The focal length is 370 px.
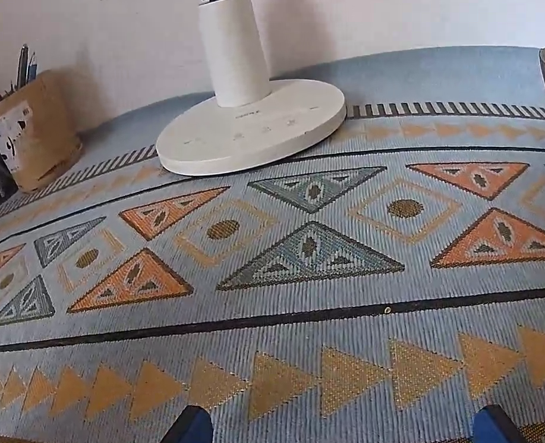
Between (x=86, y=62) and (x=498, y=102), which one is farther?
(x=86, y=62)

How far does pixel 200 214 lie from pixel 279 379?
12.5cm

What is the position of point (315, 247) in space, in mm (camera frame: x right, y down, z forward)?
(21, 13, 179)

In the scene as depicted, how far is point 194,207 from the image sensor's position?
0.768 ft

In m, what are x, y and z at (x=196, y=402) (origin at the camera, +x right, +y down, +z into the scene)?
(-0.032, 0.068, 0.128)

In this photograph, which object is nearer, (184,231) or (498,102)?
(184,231)

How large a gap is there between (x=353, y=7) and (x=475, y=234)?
0.906ft

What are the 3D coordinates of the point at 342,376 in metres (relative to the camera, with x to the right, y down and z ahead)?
(0.025, 0.056, 0.122)

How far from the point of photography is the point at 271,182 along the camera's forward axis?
9.25 inches

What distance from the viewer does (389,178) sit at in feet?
0.696

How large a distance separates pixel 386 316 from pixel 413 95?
0.810 ft

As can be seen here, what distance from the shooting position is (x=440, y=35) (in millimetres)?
323

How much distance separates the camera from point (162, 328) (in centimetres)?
16.2

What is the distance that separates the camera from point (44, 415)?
0.139 meters

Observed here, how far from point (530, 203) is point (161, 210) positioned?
9.08 inches

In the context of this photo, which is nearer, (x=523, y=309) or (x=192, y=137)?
(x=523, y=309)

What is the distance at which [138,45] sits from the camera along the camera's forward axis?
35.9 centimetres

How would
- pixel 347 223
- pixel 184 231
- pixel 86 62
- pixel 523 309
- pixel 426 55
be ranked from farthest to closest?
pixel 86 62
pixel 426 55
pixel 184 231
pixel 347 223
pixel 523 309

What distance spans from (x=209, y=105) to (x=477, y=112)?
0.239m

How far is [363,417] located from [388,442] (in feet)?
0.041

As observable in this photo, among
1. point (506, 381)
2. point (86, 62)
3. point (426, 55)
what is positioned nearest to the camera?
point (506, 381)

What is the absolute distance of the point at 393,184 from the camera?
0.678 feet

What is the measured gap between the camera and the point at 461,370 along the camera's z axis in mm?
111
